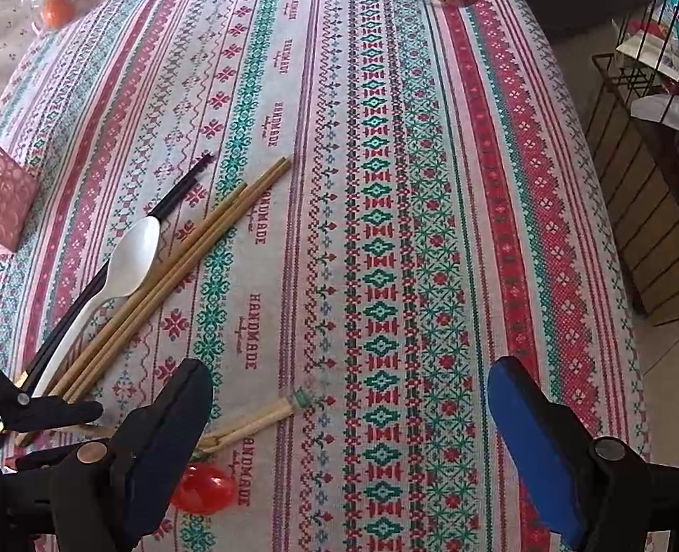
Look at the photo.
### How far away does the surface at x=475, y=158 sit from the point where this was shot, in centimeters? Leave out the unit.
24.1

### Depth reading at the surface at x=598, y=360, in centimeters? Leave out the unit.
18.1

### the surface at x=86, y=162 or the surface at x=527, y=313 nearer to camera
surface at x=527, y=313

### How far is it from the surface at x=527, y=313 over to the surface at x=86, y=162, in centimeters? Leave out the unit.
33.4

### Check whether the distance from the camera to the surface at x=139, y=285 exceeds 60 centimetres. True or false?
False.

